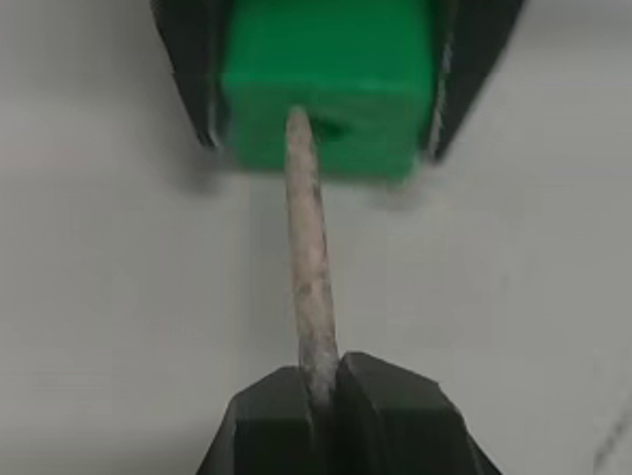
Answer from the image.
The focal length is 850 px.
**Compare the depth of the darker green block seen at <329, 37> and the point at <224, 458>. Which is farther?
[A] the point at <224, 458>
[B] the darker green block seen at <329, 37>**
B

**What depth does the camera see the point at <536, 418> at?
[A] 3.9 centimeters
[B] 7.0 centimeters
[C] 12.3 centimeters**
C

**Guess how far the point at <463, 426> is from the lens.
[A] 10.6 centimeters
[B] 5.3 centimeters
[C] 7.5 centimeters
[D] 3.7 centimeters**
C

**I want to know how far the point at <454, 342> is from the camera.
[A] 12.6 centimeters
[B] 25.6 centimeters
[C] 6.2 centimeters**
A

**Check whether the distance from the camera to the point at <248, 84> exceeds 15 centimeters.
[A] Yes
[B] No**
B

